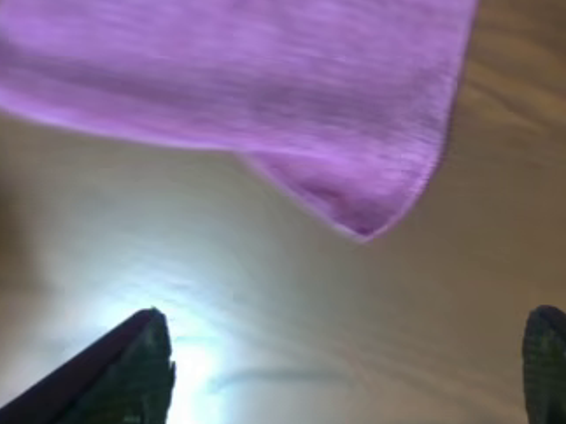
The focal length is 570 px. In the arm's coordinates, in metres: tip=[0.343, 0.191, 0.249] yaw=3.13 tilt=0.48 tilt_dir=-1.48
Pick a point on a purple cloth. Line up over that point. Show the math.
Purple cloth: pixel (230, 7)
Where the gripper would land: (362, 224)
Offset right in the image ≈ -0.085 m
Offset up in the image ≈ 0.134 m
Image right, in the arm's axes = (cos(yaw), sin(yaw)) = (cos(3.13), sin(3.13)) = (-1.000, 0.012)
Image up, in the arm's axes = (-sin(yaw), cos(yaw)) = (-0.012, -1.000)
Move = offset right * image right + offset up * image up = -0.085 * (-1.000, 0.012) + 0.134 * (-0.012, -1.000) = (0.083, -0.135) m
Target = tip + move = (0.343, 0.191) + (0.083, -0.135) = (0.426, 0.056) m
Length of the move = sqrt(0.083^2 + (-0.135)^2) = 0.158 m
Lined up to begin with (within 0.02 m)? 0.158 >= 0.02, so no
